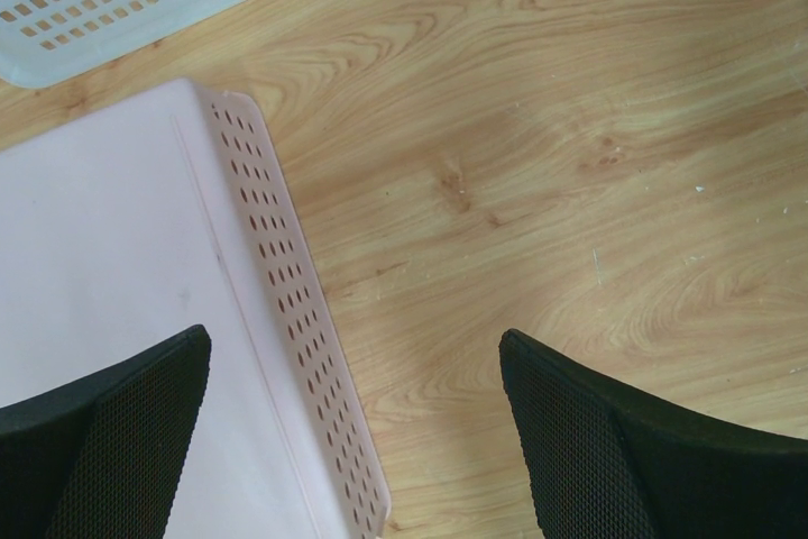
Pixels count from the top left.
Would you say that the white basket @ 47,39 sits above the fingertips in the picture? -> Yes.
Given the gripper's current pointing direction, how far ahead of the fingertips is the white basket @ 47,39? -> 8.5 in.
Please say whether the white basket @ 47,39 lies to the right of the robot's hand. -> No.
